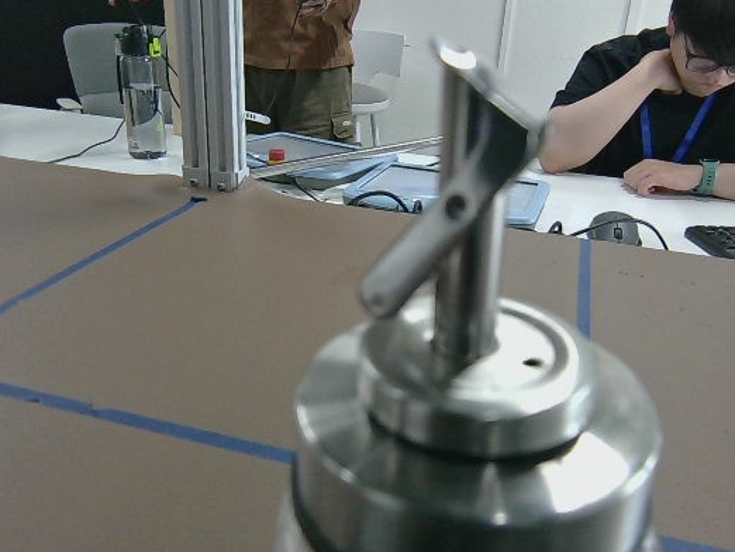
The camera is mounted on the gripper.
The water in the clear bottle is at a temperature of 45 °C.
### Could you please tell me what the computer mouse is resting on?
The computer mouse is resting on a white table.

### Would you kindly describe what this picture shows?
A shiny metal container with a spout and lever-like flap stands in front of a brown surface marked with blue tape, while one person sits at a white table and another stands in the background.

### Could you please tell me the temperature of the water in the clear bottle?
45 °C

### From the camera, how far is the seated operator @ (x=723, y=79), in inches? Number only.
41.0

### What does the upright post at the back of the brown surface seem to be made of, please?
It seems to be made of aluminium.

